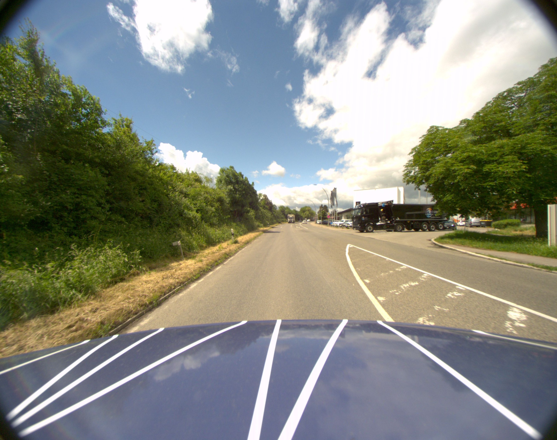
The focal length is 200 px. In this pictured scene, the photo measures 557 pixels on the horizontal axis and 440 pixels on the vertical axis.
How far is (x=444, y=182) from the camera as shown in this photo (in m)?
13.5

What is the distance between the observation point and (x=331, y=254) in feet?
29.7

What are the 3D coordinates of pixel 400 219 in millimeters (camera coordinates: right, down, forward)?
(15057, -288, 24415)

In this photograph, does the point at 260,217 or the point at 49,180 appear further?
the point at 260,217

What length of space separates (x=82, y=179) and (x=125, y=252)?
2.85 metres

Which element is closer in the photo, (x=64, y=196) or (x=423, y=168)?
(x=64, y=196)

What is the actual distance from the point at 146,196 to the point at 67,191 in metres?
3.79

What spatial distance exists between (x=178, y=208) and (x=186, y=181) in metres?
5.92

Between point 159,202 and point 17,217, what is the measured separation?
5.96 m

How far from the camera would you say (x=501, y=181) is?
9.80 m

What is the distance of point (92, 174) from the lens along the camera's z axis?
756 cm

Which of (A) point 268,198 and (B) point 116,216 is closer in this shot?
(B) point 116,216

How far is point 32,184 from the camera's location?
6054mm

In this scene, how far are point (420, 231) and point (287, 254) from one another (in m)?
23.2

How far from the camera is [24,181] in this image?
18.9 feet

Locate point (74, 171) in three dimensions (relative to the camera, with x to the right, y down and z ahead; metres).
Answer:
(-7.31, -1.81, 6.99)

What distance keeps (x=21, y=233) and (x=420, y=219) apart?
32337mm

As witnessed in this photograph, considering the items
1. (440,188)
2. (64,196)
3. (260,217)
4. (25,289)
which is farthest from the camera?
(260,217)

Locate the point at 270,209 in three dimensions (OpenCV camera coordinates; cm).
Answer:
(-323, -467, 6996)

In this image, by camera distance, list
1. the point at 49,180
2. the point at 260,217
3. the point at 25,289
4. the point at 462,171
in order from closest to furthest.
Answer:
1. the point at 25,289
2. the point at 49,180
3. the point at 462,171
4. the point at 260,217

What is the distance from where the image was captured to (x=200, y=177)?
73.0 feet

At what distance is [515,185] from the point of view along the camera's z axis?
32.0 ft

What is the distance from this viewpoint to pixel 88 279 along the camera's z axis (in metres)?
4.41
